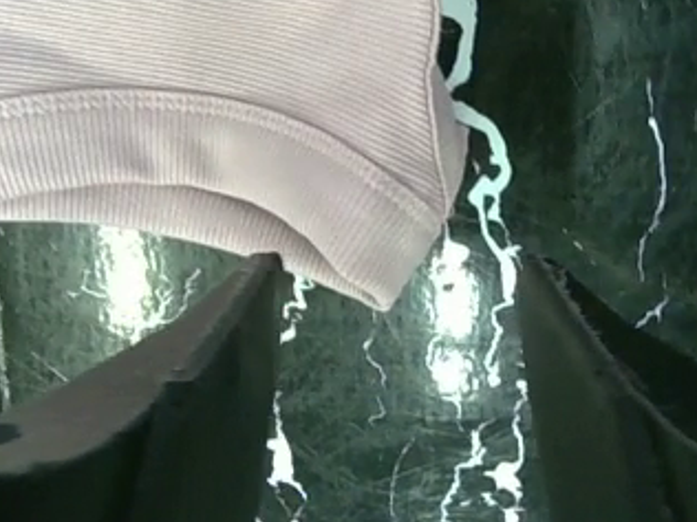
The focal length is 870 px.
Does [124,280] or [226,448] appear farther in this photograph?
[124,280]

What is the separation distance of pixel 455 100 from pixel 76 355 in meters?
0.13

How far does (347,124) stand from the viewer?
0.684 feet

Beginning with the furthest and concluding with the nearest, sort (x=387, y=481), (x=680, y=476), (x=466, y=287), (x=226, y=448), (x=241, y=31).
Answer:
(x=387, y=481) → (x=466, y=287) → (x=241, y=31) → (x=226, y=448) → (x=680, y=476)

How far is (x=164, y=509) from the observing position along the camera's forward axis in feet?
0.27

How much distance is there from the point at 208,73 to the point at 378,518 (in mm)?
138

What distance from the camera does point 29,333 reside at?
250 millimetres

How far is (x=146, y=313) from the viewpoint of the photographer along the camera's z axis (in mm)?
246

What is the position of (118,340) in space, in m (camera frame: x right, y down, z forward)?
(-0.064, 0.021, 0.249)

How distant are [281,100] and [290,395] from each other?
0.09 m

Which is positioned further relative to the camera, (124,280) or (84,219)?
(124,280)

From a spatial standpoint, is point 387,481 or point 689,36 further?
point 387,481

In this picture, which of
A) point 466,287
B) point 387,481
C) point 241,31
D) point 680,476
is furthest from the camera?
point 387,481

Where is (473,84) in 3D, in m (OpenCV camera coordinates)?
(0.032, -0.045, 0.217)

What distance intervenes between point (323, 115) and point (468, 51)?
4.1 centimetres

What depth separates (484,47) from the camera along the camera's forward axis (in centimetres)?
21.4

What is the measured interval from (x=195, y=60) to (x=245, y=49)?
0.01 m

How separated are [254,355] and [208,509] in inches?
1.16

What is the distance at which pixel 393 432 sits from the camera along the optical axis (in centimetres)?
25.2

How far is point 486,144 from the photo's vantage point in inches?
8.73

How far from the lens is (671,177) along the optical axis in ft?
0.72

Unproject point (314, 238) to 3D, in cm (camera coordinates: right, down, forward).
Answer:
(-0.8, -0.6, 21.4)

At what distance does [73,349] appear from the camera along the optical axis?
0.25 metres
